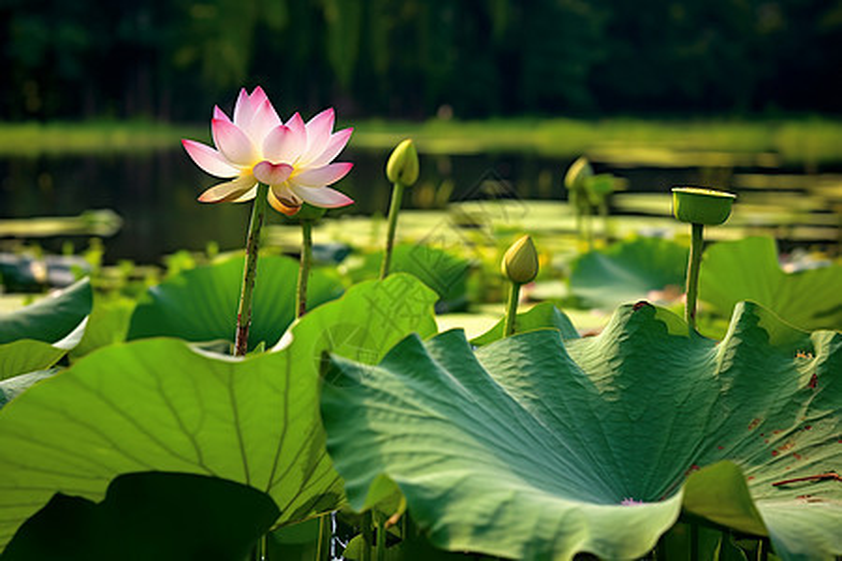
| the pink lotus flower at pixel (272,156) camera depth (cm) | 174 |
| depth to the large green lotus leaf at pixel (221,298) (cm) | 247 |
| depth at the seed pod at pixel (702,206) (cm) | 188 |
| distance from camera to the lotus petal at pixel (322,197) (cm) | 178 |
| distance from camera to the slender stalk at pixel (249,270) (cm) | 177 |
